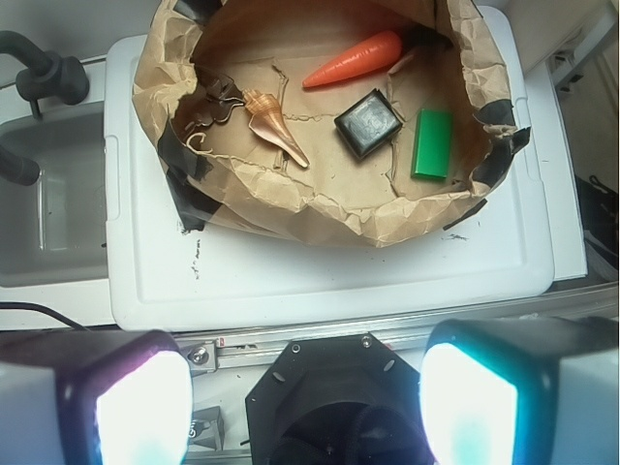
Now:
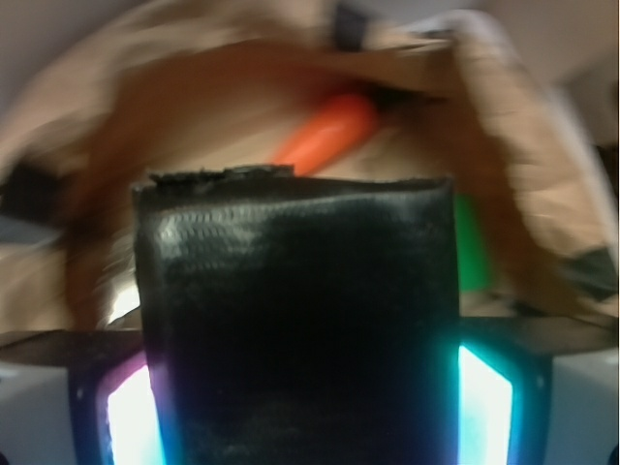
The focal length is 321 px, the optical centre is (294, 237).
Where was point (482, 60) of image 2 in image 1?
out of view
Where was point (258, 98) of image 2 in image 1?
[328, 20]
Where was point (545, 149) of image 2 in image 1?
[481, 43]
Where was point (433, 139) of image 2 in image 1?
[438, 76]
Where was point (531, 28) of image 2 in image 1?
[523, 18]
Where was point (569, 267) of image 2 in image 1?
[483, 112]
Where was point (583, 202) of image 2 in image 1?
[501, 79]
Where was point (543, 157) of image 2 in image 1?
[479, 47]
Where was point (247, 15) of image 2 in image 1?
out of view
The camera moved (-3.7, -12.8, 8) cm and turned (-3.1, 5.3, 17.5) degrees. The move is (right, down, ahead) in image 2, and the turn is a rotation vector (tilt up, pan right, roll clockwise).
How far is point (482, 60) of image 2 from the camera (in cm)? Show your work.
Same point in image 1: out of view, so can't triangulate
Depth by eye ≈ 9.7 cm
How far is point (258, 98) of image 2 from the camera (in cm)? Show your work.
Same point in image 1: (328, 20)
Lens distortion: too large to triangulate
Depth by eye ≈ 19.8 cm
